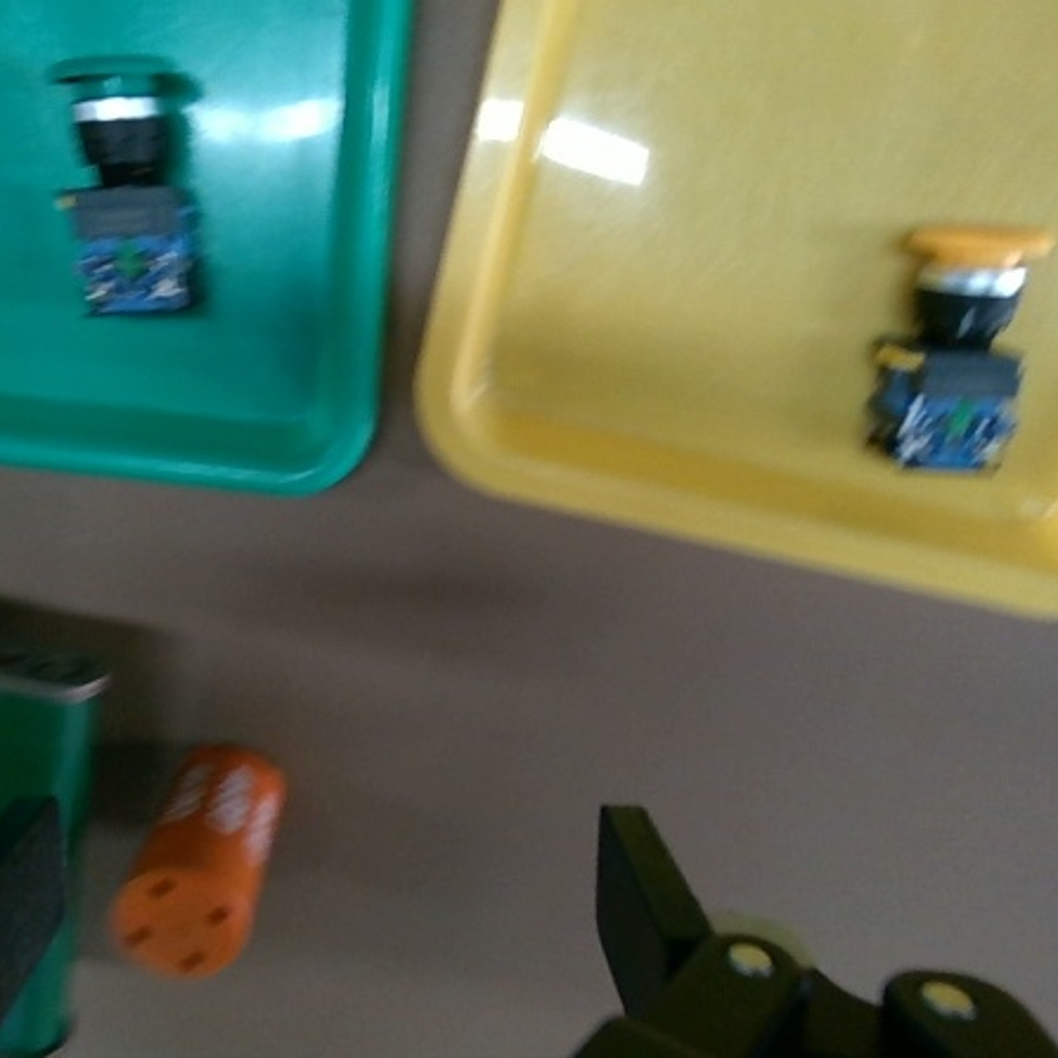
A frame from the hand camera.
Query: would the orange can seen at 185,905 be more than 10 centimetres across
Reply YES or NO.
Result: NO
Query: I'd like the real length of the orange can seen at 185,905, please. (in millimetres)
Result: 85 millimetres
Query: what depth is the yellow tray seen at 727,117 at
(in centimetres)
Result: 29.9 centimetres
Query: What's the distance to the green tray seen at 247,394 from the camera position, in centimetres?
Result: 33.1 centimetres
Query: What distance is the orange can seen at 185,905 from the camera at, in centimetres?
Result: 30.5 centimetres
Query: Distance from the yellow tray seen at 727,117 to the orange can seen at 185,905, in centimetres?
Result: 31.7 centimetres
